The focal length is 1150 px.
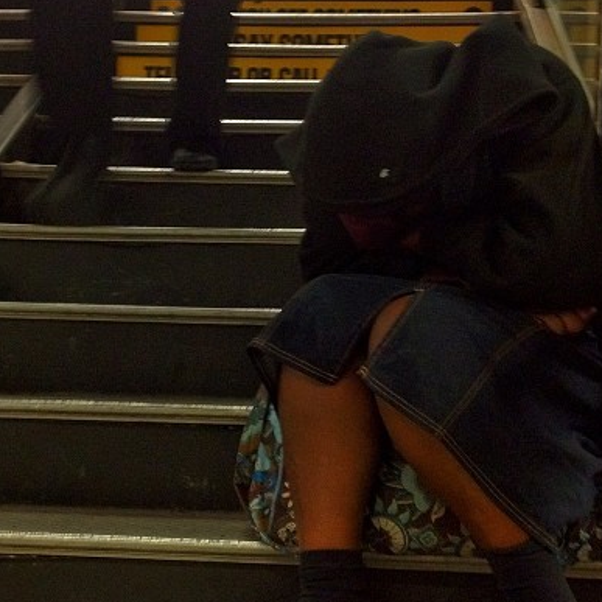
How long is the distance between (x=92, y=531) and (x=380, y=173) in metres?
0.62

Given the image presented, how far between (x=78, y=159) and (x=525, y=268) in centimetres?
122

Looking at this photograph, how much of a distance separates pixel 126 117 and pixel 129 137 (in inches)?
7.1

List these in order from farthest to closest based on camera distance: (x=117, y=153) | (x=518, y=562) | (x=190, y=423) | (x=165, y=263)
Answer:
(x=117, y=153)
(x=165, y=263)
(x=190, y=423)
(x=518, y=562)

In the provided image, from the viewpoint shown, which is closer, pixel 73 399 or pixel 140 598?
pixel 140 598

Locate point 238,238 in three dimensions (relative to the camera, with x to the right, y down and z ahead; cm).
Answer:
(-12, -12, 218)

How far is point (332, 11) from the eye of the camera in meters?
3.57

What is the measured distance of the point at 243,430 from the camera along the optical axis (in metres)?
1.71

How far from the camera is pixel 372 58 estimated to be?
4.67 feet

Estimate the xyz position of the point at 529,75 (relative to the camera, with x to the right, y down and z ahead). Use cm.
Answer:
(27, -26, 136)

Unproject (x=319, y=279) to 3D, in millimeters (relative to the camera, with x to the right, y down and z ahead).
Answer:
(23, -27, 1435)

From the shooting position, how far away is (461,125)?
4.47ft

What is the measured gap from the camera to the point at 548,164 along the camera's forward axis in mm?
1350

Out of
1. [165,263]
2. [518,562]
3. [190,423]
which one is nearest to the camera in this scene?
[518,562]

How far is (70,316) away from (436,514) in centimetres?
83

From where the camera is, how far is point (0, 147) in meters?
2.43

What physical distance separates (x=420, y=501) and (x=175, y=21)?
2227 millimetres

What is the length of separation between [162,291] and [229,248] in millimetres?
152

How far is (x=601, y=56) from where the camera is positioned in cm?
214

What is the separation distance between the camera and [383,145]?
1364mm

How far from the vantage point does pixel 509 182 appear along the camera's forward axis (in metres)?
1.34

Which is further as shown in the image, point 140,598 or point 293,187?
point 293,187

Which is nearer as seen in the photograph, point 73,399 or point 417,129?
point 417,129
